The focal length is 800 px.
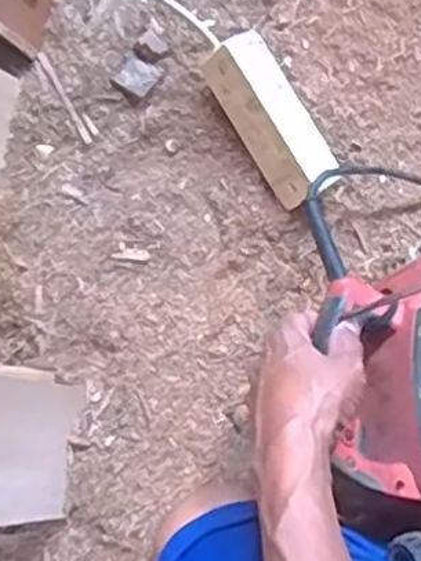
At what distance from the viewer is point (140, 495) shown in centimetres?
70.3

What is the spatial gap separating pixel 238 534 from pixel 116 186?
0.323 meters

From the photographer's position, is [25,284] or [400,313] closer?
[400,313]

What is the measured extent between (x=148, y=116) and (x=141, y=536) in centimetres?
36.2

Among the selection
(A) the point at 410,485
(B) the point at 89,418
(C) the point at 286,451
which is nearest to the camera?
(C) the point at 286,451

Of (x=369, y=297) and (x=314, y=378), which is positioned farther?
(x=369, y=297)

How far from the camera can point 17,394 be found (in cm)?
62.0

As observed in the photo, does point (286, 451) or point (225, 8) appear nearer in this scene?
point (286, 451)

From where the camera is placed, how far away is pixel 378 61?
740 millimetres

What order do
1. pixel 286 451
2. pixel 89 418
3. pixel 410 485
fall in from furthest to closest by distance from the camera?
pixel 89 418
pixel 410 485
pixel 286 451

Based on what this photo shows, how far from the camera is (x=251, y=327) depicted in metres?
0.713

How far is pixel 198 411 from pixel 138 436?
0.175ft

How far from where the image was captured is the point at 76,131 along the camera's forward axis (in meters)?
0.750

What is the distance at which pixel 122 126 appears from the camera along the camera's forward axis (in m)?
0.745

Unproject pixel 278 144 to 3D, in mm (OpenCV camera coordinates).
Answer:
(58, -118, 685)

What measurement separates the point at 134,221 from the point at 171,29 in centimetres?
18.9

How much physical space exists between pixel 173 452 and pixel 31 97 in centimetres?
34.6

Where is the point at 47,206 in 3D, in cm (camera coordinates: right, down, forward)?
(-14.8, -6.9, 74.5)

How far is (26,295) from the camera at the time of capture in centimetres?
73.7

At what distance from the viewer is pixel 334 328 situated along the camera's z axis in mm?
606

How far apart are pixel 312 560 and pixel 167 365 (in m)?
0.284

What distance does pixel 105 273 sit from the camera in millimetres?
728

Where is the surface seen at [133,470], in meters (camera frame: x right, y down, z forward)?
(-0.063, 0.156, 0.706)
